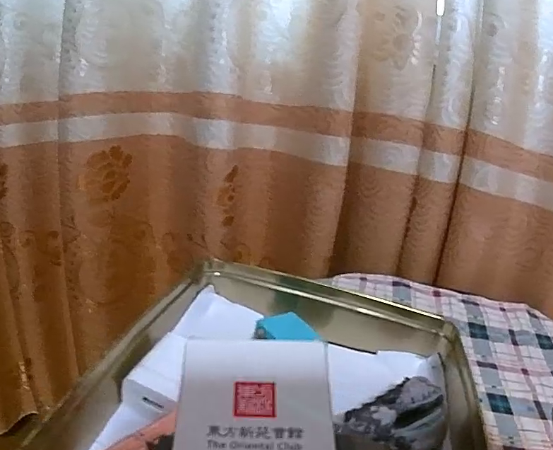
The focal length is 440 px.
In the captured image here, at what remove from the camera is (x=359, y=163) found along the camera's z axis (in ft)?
1.693

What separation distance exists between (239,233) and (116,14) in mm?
349

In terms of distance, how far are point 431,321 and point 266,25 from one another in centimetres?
43.3

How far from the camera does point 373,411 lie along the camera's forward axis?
0.691ft

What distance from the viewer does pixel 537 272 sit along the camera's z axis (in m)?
0.465

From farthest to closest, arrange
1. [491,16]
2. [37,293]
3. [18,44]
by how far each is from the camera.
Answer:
[37,293], [18,44], [491,16]

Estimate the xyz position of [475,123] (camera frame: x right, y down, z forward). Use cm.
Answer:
(22.6, -12.8, 45.5)

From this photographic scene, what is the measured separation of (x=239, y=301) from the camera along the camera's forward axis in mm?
331

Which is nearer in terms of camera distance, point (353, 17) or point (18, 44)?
point (353, 17)

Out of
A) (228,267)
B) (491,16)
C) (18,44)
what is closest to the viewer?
(228,267)

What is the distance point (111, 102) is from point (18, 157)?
175 millimetres

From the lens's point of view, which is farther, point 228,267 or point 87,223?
point 87,223

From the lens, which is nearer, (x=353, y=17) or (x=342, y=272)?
(x=353, y=17)

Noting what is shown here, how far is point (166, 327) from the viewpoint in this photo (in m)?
0.271

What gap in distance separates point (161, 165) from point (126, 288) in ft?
0.645

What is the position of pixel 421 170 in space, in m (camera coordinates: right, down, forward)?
(0.170, -0.070, 0.492)

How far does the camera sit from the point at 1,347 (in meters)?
0.743

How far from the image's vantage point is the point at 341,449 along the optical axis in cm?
9.6

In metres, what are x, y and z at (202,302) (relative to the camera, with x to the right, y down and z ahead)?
(-0.056, 0.057, 0.318)

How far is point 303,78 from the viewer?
20.49 inches

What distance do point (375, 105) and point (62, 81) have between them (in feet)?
1.301

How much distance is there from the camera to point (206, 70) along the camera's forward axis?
474mm

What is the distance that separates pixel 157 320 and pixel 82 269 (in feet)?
1.265
